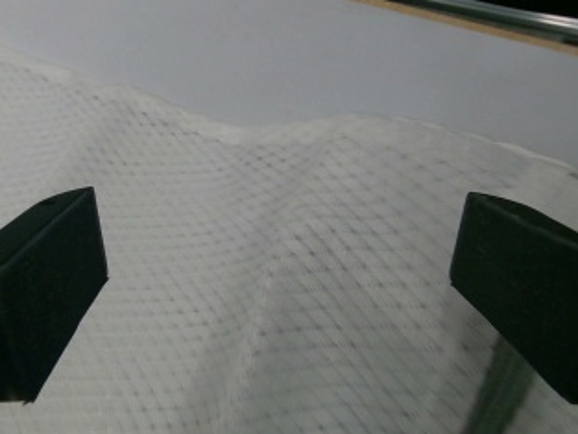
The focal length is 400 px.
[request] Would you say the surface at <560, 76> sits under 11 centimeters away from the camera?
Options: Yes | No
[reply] No
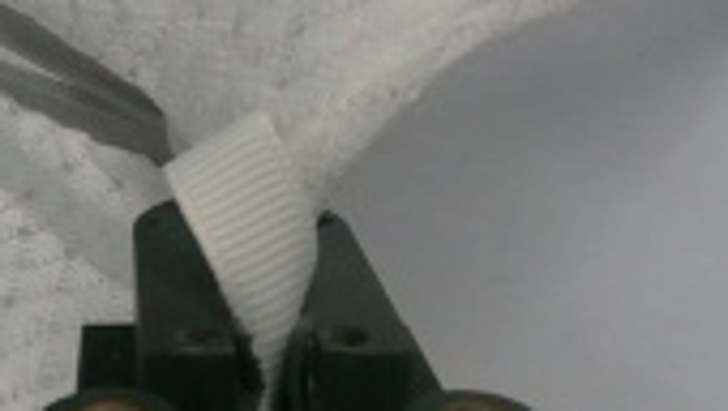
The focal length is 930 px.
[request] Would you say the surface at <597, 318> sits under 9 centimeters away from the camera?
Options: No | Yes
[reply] No
